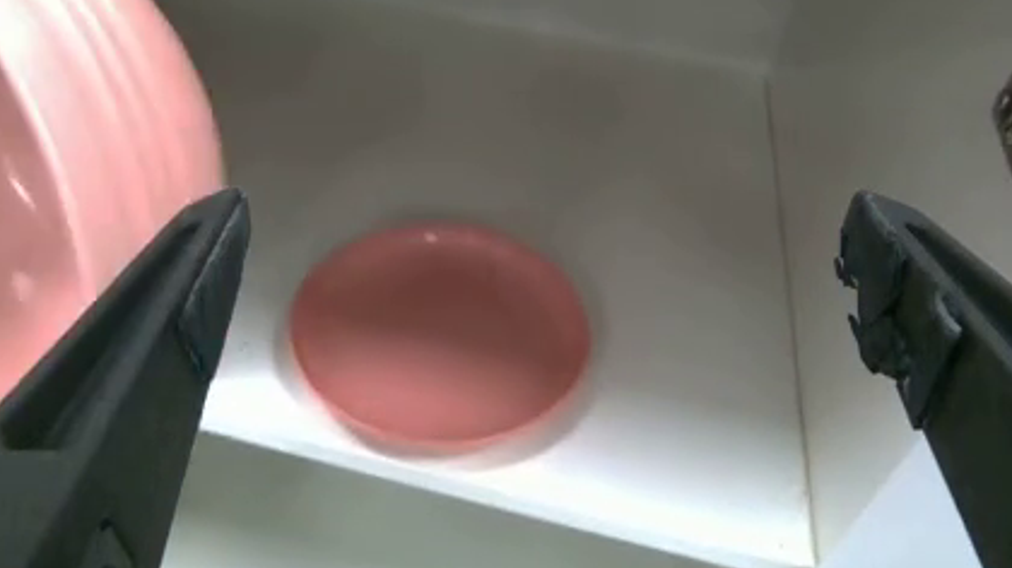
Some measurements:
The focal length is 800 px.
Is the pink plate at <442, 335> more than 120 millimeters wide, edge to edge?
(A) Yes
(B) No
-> A
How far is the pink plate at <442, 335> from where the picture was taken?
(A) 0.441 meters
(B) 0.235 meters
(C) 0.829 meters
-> A
